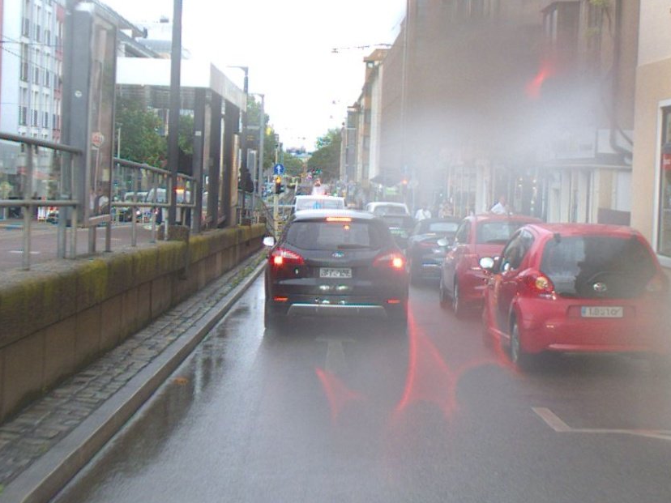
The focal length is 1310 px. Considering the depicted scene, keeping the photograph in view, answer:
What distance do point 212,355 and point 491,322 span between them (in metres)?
3.53

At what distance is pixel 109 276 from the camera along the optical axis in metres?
11.4

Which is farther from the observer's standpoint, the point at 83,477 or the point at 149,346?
the point at 149,346

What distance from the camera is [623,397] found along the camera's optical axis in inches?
442

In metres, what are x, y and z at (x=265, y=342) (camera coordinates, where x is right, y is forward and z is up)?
(-0.81, 15.24, -1.00)

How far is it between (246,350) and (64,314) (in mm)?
5050

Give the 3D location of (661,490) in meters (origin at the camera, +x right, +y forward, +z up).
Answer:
(1.88, 7.57, -1.32)

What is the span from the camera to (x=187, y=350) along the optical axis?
1338 centimetres

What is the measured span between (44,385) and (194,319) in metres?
7.50

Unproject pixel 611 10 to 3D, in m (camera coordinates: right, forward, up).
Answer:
(5.67, 26.65, 4.71)

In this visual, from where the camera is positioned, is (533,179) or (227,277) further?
(533,179)

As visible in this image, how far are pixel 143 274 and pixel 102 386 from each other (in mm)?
3405

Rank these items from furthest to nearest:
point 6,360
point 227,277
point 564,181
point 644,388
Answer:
point 564,181 → point 227,277 → point 644,388 → point 6,360

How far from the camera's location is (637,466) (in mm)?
8398

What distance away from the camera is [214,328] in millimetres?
16149

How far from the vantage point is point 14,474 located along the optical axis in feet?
22.5

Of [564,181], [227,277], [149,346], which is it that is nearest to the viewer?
[149,346]

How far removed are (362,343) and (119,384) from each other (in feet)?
18.4

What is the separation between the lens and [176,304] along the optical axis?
17456 millimetres

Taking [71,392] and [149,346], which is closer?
[71,392]

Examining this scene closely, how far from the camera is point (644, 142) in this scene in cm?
2323

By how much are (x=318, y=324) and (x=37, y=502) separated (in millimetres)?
8990

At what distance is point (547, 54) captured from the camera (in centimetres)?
3142
